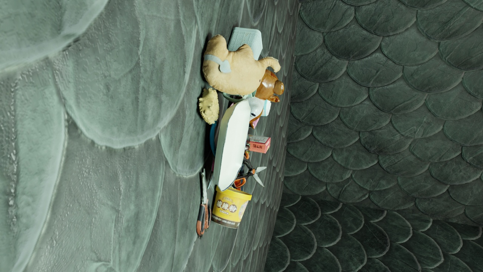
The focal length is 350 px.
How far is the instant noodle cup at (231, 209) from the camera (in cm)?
112.0
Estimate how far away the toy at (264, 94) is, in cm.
110.9
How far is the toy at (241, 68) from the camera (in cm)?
89.5
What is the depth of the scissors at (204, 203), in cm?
99.2
